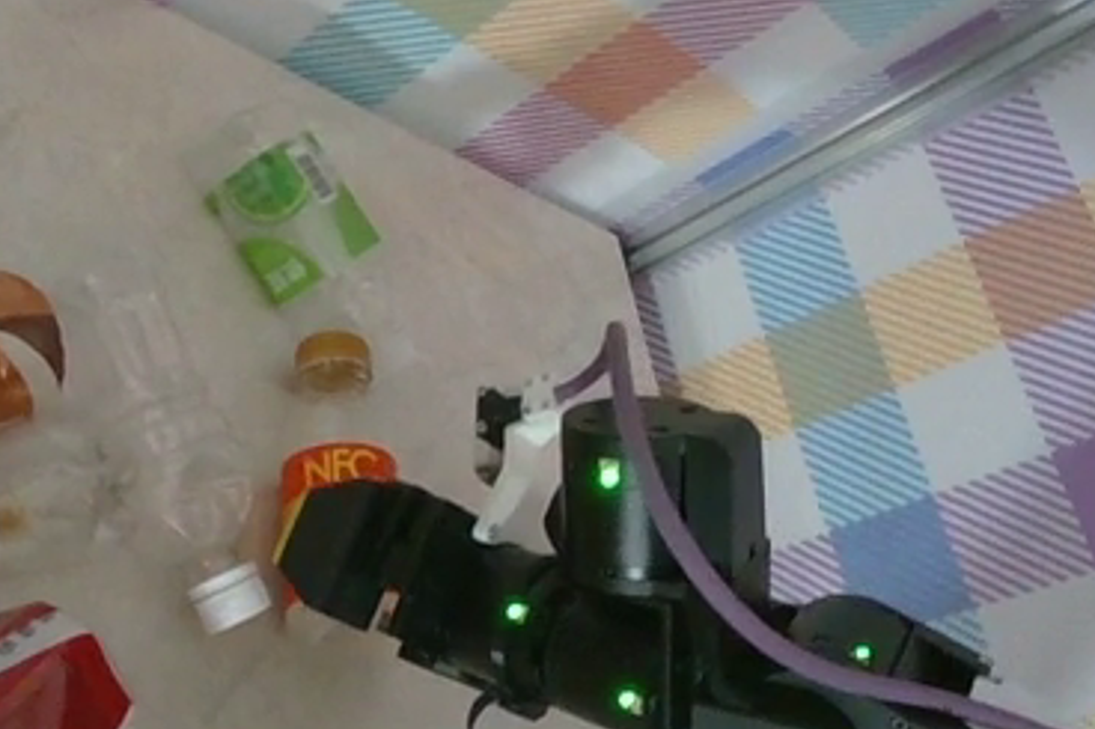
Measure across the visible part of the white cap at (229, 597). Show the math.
Real size ≈ 3.0 cm
Edges: (197, 614), (264, 581)
Size in the image = √((264 − 197)² + (614 − 581)²) = 75 px
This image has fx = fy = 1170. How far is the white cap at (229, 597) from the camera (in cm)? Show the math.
Depth = focal length × real size ÷ size in the image = 1170 × 3.0 ÷ 75 = 46.8 cm
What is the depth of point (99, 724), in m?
0.393
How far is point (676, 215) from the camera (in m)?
1.028
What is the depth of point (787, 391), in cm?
96.7
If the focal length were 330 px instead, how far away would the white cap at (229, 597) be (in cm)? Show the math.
Depth = focal length × real size ÷ size in the image = 330 × 3.0 ÷ 75 = 13.2 cm
